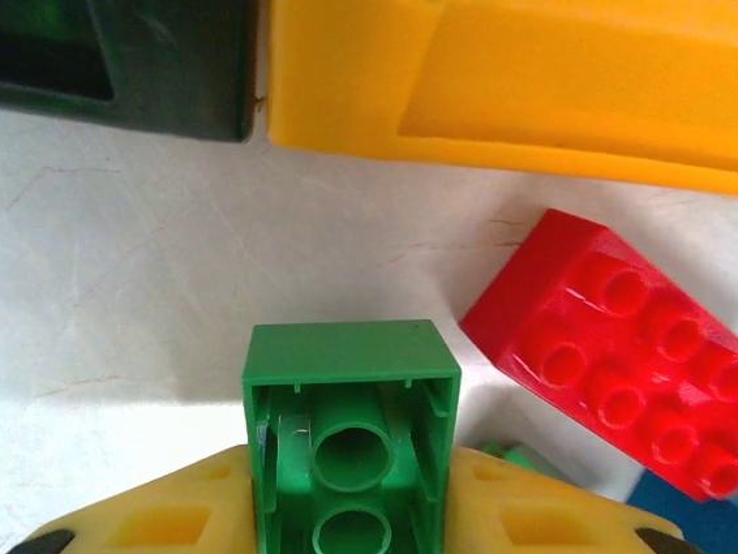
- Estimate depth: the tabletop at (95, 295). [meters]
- Roughly 0.096m
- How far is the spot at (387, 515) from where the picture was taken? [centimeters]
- Roughly 9.1cm
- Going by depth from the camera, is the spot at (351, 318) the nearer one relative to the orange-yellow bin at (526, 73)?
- No
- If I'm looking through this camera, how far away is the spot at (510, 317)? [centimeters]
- Roughly 9.7cm
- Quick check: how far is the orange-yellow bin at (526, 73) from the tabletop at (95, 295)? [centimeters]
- Roughly 8.4cm
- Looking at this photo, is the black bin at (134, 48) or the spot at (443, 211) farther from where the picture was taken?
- The spot at (443, 211)
